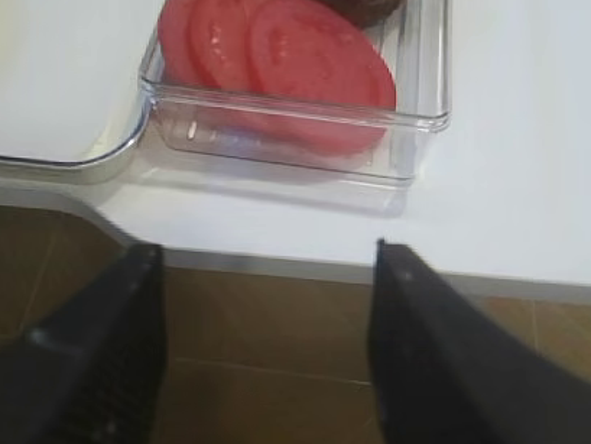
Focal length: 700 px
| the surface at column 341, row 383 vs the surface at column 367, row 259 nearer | surface at column 367, row 259 |
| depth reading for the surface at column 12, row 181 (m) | 0.31 |
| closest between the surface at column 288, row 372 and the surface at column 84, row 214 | surface at column 84, row 214 |
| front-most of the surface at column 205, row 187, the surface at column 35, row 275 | surface at column 205, row 187 |
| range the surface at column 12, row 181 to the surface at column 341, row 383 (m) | 0.92 |
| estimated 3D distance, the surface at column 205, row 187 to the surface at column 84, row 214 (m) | 0.06 |
